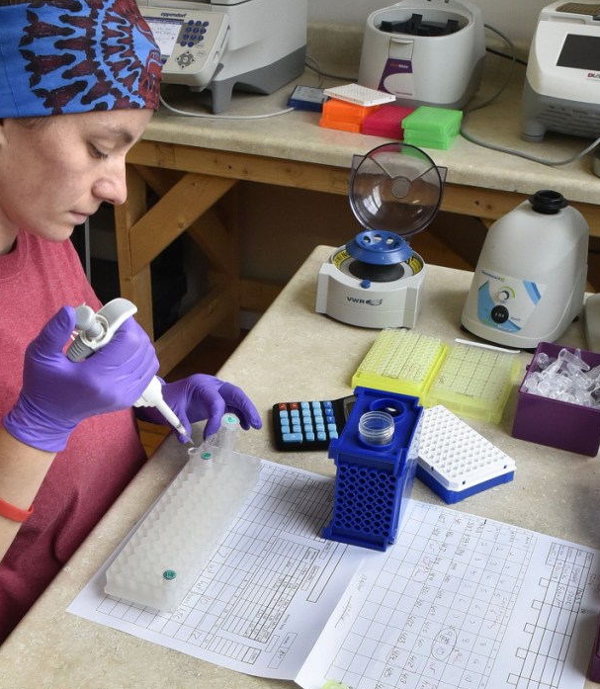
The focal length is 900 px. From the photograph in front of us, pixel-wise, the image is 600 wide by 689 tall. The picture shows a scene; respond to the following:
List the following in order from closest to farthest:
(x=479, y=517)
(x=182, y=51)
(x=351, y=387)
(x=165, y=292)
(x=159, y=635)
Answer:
1. (x=159, y=635)
2. (x=479, y=517)
3. (x=351, y=387)
4. (x=182, y=51)
5. (x=165, y=292)

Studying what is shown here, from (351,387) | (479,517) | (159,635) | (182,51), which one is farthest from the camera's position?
(182,51)

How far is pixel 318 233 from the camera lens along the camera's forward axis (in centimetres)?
292

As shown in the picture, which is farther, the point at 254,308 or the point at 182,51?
the point at 254,308

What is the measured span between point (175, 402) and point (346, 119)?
119 centimetres

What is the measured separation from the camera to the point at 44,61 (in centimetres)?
86

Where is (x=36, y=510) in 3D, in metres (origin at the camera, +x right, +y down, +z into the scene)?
(-0.30, 0.19, 1.02)

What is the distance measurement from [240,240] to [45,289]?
78.5 inches

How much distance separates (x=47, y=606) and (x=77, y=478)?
21 centimetres

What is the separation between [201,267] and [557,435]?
83.0 inches

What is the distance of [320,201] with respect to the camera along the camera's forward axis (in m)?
2.84

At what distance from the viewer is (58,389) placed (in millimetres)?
817

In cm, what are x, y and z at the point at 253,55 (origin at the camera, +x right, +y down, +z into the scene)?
(-12, -72, 226)

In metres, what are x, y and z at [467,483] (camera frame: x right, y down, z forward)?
(0.19, 0.16, 1.04)

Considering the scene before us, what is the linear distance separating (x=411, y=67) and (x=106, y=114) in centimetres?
141

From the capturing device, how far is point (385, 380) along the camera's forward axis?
1.24m

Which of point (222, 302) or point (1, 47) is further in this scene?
point (222, 302)

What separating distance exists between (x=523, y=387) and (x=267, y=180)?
1157mm

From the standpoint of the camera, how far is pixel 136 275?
2475 millimetres

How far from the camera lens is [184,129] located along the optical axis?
2.14 m

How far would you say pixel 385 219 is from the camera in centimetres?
157

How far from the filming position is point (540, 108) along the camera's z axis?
6.69 feet

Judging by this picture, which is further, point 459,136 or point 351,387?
point 459,136
